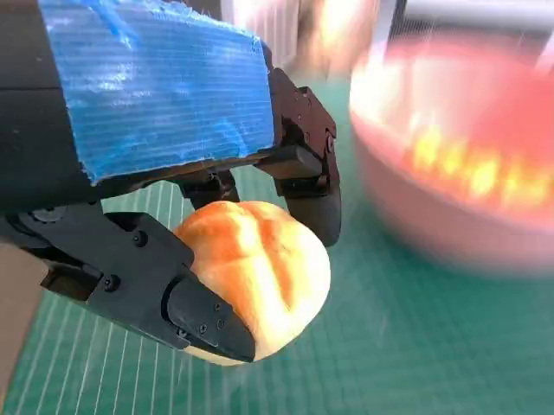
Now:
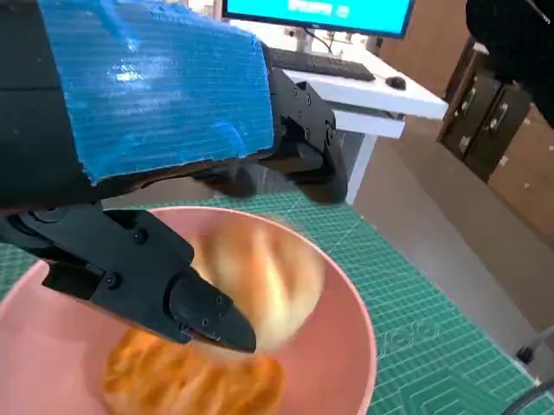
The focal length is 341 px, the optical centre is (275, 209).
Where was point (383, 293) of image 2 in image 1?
out of view
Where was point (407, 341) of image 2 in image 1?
out of view
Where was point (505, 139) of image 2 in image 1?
out of view
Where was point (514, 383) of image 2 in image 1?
out of view
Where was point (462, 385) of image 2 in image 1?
out of view
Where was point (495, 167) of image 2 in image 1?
out of view
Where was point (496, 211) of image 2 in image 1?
out of view
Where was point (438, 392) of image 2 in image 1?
out of view
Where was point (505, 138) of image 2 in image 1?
out of view
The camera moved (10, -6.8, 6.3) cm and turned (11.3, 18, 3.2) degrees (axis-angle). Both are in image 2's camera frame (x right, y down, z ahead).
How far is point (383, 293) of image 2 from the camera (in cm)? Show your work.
Same point in image 1: out of view, so can't triangulate
Estimated depth ≈ 35.7 cm
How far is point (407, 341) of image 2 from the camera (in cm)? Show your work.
Same point in image 1: out of view, so can't triangulate
Estimated depth ≈ 30.7 cm
